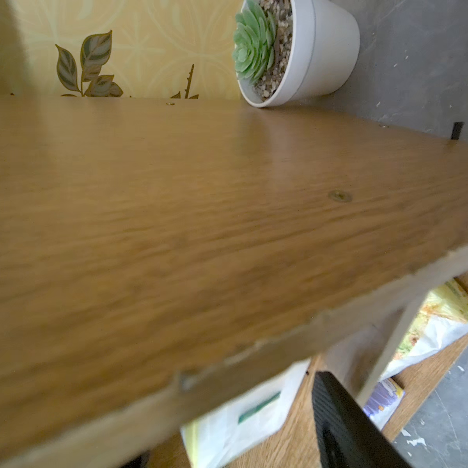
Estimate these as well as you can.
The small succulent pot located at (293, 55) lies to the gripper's right.
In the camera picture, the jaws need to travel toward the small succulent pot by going up.
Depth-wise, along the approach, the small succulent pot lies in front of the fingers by 17.8 cm.
